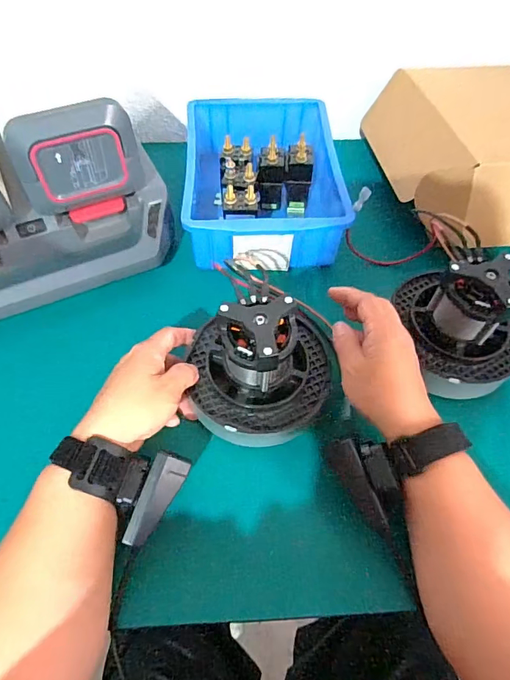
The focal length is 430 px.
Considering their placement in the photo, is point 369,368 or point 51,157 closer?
point 369,368

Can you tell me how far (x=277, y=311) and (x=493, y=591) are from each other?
233mm

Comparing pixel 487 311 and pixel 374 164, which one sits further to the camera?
pixel 374 164

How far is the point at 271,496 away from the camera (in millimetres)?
354

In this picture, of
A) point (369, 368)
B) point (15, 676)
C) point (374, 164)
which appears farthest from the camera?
point (374, 164)

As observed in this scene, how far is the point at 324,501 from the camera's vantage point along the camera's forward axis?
345 mm

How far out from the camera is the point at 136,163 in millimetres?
418

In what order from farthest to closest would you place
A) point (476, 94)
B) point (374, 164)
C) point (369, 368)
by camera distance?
point (476, 94), point (374, 164), point (369, 368)

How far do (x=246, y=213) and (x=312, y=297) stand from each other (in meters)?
0.12

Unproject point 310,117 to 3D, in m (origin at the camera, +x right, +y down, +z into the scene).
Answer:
(0.073, -0.291, 0.567)

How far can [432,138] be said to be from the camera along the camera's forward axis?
1.636ft

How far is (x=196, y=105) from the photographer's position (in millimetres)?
550

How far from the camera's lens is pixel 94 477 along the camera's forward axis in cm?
27.7

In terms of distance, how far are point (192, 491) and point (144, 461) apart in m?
0.07

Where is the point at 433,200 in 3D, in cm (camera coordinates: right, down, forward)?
(19.3, -15.0, 46.8)

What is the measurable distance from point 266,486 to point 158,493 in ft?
0.31

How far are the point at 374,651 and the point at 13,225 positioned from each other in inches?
24.77

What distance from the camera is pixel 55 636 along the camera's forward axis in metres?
0.25

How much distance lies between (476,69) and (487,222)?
41.0cm

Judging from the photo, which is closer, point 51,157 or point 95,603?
point 95,603

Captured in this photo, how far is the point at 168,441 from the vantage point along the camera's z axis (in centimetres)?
36.6

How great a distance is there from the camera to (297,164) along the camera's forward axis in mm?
486

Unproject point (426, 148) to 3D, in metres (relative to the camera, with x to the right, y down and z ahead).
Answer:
(0.197, -0.220, 0.498)
